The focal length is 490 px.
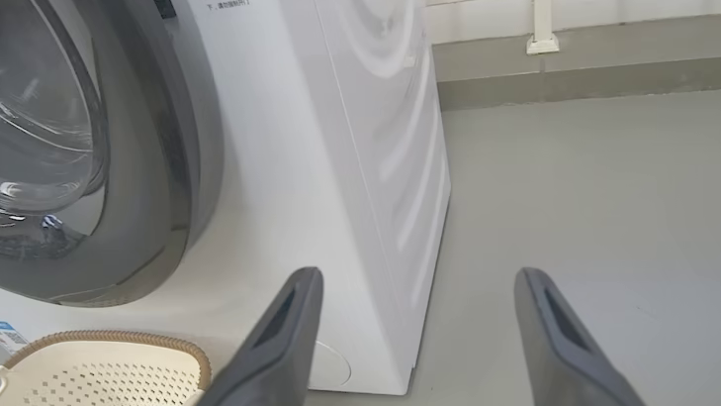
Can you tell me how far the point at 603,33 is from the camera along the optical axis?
1.067m

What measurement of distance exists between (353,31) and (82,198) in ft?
0.861

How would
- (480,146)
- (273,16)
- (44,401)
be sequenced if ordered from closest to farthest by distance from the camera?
(273,16)
(44,401)
(480,146)

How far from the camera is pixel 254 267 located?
17.65 inches

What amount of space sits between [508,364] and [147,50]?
0.481 meters

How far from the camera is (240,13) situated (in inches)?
11.84

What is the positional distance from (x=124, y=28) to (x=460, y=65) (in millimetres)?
910

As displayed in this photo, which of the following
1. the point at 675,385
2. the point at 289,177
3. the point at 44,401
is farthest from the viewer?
the point at 44,401

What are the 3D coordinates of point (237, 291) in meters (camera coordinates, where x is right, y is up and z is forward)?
(-0.119, -0.086, 0.478)

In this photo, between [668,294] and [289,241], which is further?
[668,294]

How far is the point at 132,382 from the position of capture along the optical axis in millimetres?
604

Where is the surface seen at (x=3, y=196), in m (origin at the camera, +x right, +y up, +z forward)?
(-0.336, 0.006, 0.470)

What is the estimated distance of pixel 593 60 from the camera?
38.05 inches

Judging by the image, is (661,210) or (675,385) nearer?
(675,385)

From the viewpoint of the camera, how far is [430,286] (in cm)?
67.2

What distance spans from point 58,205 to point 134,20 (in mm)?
234

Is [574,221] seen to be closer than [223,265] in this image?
No

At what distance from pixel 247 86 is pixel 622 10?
1.047 m

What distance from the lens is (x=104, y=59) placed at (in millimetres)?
292

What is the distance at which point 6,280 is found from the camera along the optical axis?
483 mm

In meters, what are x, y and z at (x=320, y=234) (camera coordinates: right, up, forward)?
(-0.032, -0.026, 0.398)

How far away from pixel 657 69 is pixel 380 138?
0.757 meters

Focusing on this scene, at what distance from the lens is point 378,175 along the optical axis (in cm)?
45.3
